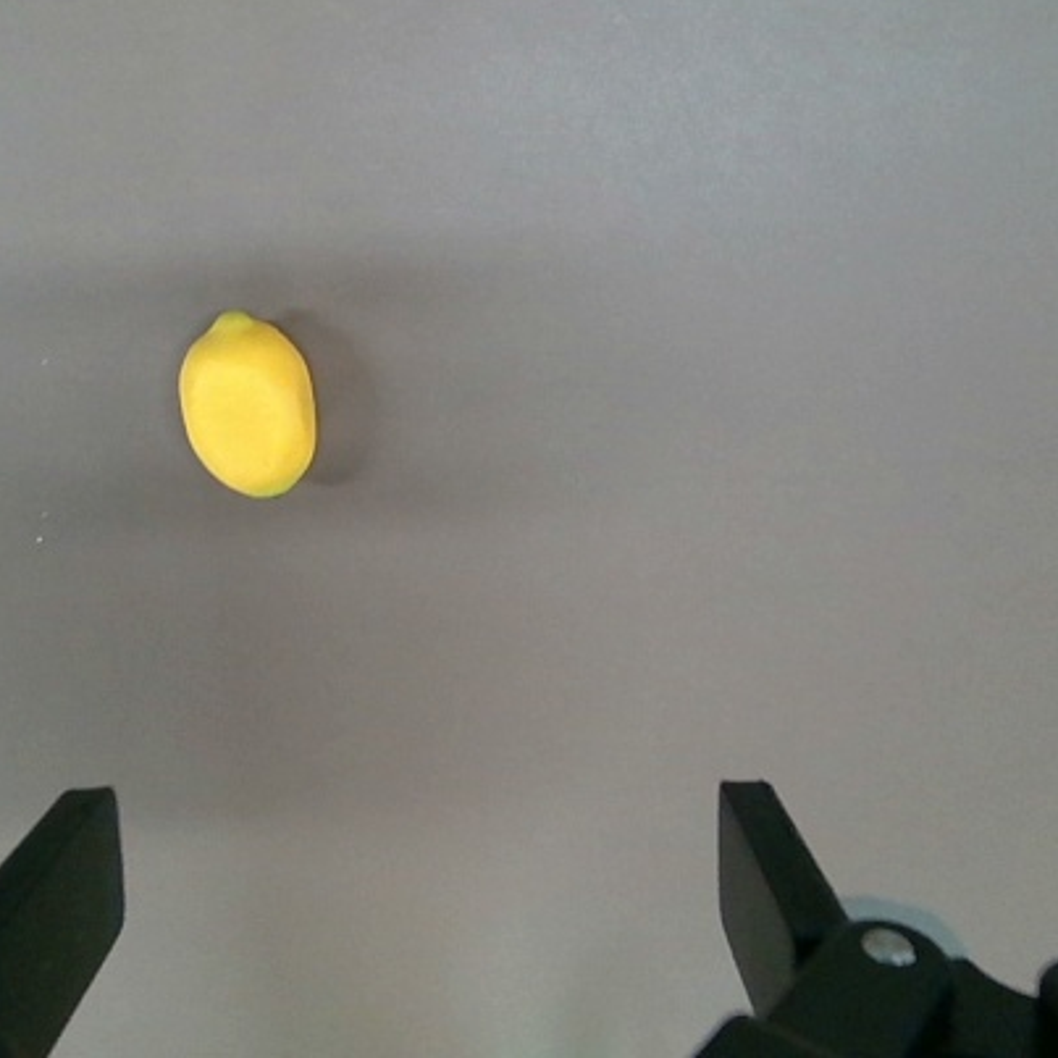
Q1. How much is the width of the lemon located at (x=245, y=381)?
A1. I'd put it at 6.2cm.

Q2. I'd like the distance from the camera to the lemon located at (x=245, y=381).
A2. 46.9cm from the camera.

